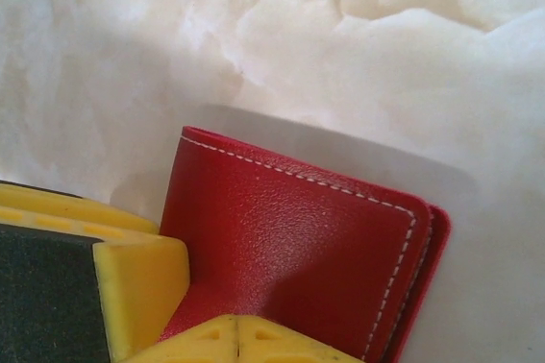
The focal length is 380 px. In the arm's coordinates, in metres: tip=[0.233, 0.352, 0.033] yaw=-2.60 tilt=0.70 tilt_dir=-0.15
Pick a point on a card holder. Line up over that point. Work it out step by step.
Card holder: at (328, 254)
Where the gripper would land: (283, 307)
Error right in the picture ≈ 0.020 m
Error up in the picture ≈ 0.021 m
Picture right, in the arm's axes = (cos(yaw), sin(yaw)) = (cos(-2.60), sin(-2.60)) = (-0.857, -0.516)
Picture up, in the arm's axes = (-sin(yaw), cos(yaw)) = (0.516, -0.857)
Move = error right × picture right + error up × picture up = 0.020 × (-0.857, -0.516) + 0.021 × (0.516, -0.857) = (-0.006, -0.028) m
Goal = tip + move = (0.233, 0.352) + (-0.006, -0.028) = (0.227, 0.324) m
Length of the move = √((-0.006)² + (-0.028)²) = 0.029 m
Already lined up (within 0.02 m)? 0.029 ≥ 0.02, so no
